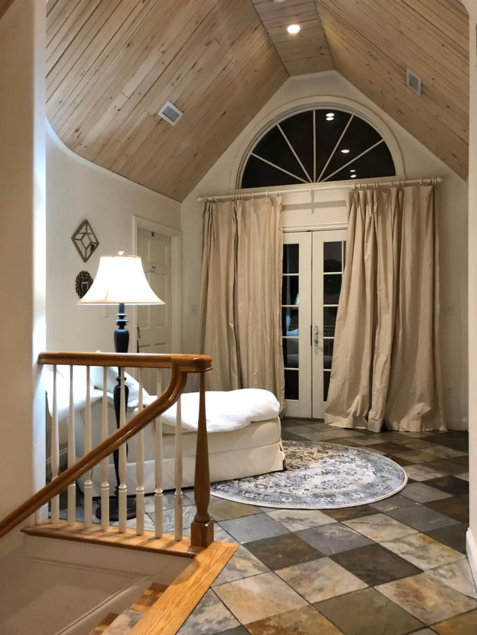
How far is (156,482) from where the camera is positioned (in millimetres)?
2350

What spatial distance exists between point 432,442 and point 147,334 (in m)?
2.89

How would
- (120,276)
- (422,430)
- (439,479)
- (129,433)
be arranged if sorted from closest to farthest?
1. (129,433)
2. (120,276)
3. (439,479)
4. (422,430)

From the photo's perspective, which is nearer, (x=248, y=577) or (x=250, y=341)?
(x=248, y=577)

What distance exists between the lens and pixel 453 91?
354 centimetres

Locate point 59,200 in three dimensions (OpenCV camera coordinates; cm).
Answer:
(-131, -86, 372)

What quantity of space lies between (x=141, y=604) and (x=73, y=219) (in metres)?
2.80

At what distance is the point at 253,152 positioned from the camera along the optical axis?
224 inches

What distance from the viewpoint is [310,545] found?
8.22 feet

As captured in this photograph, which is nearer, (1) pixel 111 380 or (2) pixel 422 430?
(1) pixel 111 380

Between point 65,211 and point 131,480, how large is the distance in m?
2.02

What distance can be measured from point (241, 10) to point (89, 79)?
1410 mm

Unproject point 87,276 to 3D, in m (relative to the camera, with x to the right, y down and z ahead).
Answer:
(-1.21, -0.33, 4.06)

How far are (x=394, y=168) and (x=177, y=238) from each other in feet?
8.00

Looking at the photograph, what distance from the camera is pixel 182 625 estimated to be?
181 cm

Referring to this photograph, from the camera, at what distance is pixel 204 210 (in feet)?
18.5

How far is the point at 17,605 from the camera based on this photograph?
8.25 feet

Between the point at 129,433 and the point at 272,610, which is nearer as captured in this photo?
the point at 272,610

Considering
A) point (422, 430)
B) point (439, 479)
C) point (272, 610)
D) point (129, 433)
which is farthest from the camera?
point (422, 430)

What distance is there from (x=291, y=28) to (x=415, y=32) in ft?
4.98

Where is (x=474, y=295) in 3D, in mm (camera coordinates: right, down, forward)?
(1026, -96, 2209)

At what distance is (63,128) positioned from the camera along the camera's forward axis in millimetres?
3686

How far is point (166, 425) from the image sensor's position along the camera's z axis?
3.29m
